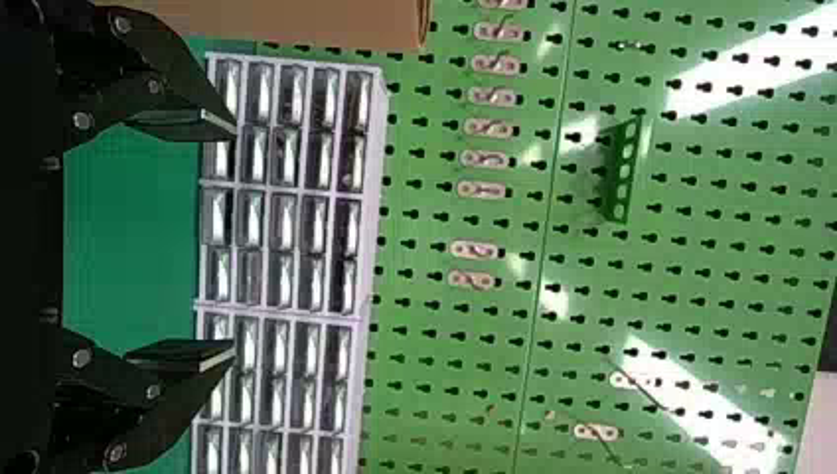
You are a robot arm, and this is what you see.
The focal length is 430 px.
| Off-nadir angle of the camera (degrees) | 6 deg |
